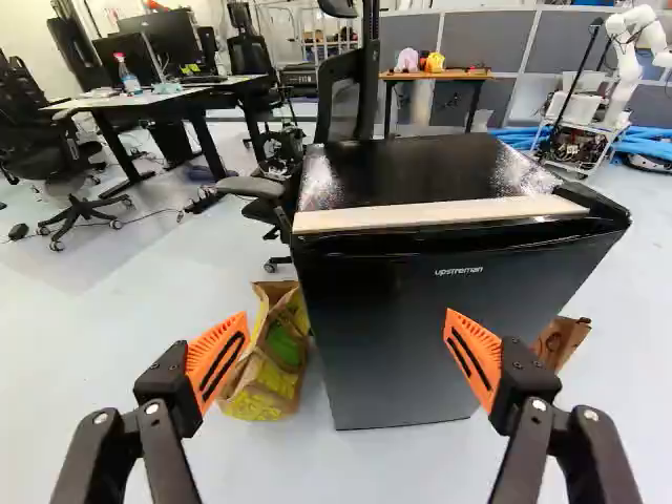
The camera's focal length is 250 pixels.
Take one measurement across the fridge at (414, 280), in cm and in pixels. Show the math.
True span ≈ 44.4 cm
Edges: (304, 288), (593, 269)
Span in pixels = sqrt((593 - 304)^2 + (288 - 269)^2) = 290 px
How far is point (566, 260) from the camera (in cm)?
36.2
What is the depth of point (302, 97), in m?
4.851
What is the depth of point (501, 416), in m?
0.115
